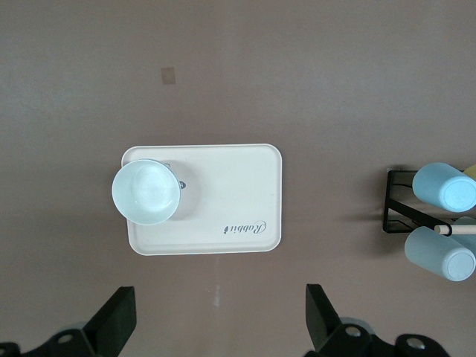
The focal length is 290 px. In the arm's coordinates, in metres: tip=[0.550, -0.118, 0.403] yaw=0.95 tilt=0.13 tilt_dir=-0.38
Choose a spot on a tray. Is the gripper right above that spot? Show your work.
Tray: at (223, 187)
Where the gripper would land: (228, 169)
Error right in the image ~ -0.011 m
Error up in the image ~ -0.035 m
Image right, in the arm's axes = (cos(yaw), sin(yaw)) = (cos(0.95), sin(0.95)) = (0.582, 0.813)
Image up, in the arm's axes = (-sin(yaw), cos(yaw)) = (-0.813, 0.582)
Move = error right * image right + error up * image up = -0.011 * (0.582, 0.813) + (-0.035) * (-0.813, 0.582) = (0.022, -0.029) m
Goal = tip + move = (0.550, -0.118) + (0.022, -0.029) = (0.572, -0.147) m
Length of the move = sqrt(0.022**2 + (-0.029)**2) = 0.036 m
Lined up (within 0.02 m)? 0.036 >= 0.02, so no
